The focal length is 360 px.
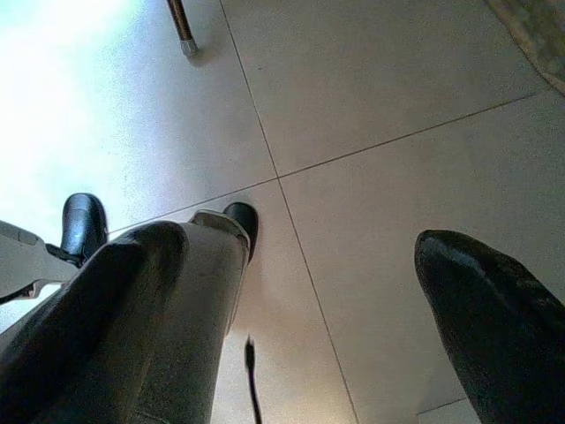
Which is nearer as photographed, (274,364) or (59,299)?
(59,299)

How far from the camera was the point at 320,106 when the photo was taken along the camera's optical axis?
0.623 metres

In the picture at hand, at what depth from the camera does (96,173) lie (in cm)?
62.7

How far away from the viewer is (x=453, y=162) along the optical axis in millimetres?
632

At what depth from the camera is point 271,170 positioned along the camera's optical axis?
24.70 inches

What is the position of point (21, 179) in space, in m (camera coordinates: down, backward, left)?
(-0.050, -0.633, 0.462)

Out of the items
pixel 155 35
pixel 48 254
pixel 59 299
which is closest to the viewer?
pixel 59 299

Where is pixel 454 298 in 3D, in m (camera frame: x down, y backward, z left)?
(0.021, -0.083, -0.040)

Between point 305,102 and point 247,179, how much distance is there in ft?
0.550

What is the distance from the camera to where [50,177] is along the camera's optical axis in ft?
2.068

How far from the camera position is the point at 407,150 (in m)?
0.628

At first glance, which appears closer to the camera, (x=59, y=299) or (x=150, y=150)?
(x=59, y=299)

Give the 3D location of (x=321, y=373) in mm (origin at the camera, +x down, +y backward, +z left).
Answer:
(297, -641, -71)

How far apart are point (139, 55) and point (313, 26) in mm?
307

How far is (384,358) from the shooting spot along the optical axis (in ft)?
2.148

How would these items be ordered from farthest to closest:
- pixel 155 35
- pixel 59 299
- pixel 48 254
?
pixel 155 35, pixel 48 254, pixel 59 299

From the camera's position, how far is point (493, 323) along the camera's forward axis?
0.070 metres

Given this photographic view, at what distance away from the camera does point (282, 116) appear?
62.3 centimetres

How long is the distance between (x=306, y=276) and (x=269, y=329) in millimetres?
115

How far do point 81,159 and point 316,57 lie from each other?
0.447m

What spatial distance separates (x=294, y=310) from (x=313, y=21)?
503 millimetres

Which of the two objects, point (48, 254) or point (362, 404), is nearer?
point (48, 254)

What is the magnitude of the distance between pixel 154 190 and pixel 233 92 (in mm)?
220
